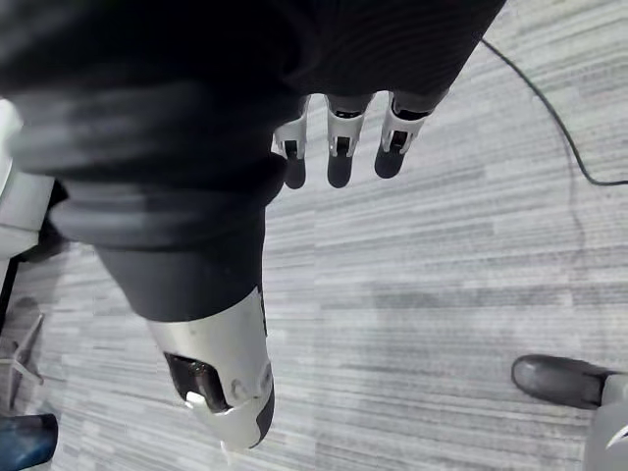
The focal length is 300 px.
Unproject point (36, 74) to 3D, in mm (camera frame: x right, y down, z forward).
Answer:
(-35, -22, 38)

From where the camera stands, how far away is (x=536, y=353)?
476 millimetres

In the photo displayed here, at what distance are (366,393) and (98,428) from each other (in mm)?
1001

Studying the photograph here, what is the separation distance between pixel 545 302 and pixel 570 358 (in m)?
0.089

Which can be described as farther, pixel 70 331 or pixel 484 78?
pixel 70 331

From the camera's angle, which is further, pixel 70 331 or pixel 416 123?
pixel 70 331

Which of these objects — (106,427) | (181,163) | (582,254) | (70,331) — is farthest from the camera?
(70,331)

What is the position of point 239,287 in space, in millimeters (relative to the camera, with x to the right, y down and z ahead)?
(-13, 8, 59)

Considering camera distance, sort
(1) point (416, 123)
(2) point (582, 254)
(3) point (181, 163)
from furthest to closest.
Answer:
(2) point (582, 254)
(1) point (416, 123)
(3) point (181, 163)

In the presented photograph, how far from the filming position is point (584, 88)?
20.51 inches

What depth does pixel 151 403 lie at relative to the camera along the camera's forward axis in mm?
892

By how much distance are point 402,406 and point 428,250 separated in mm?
296

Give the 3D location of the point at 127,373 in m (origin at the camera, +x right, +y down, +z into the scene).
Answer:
(-0.609, 0.438, 1.004)

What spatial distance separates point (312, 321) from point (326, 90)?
635 mm

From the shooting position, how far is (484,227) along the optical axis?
550mm

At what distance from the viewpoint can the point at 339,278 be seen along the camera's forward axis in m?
0.664

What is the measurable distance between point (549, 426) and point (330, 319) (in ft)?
1.292

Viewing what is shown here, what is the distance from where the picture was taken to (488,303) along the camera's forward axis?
0.521 m

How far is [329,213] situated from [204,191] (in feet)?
2.226

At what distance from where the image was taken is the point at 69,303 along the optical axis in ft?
4.586

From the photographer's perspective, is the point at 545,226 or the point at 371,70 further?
the point at 545,226

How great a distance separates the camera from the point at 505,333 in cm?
50.1

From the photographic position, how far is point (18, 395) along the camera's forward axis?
1466 mm
